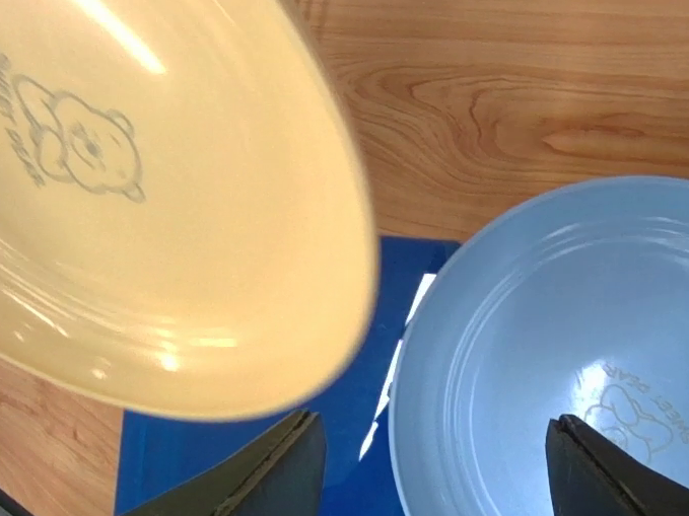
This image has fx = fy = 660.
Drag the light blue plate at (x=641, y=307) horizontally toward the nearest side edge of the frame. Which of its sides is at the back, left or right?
left
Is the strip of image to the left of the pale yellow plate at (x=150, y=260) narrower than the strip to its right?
yes
